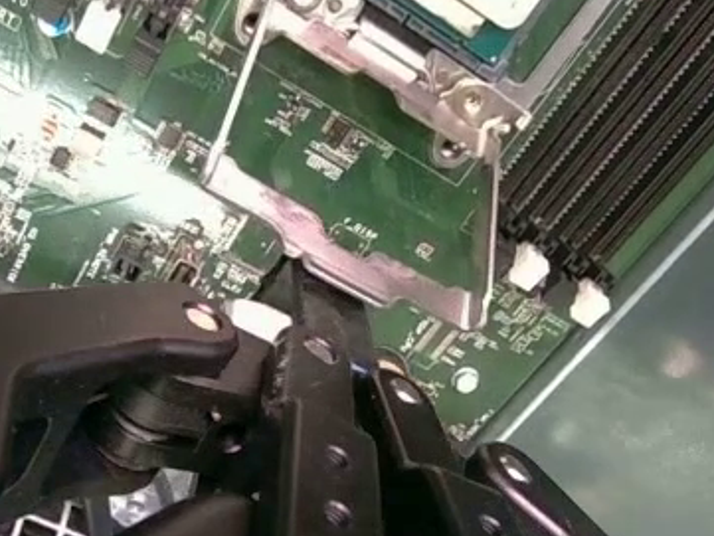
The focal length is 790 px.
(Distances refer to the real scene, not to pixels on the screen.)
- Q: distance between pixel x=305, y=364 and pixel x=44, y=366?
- 43 mm
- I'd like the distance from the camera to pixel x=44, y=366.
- 83 mm
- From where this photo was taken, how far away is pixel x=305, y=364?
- 116 mm
